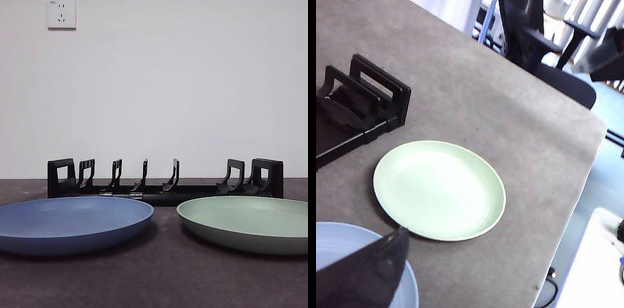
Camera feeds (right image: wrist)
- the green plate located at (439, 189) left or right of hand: left
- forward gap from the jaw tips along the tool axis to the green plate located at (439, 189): 14in
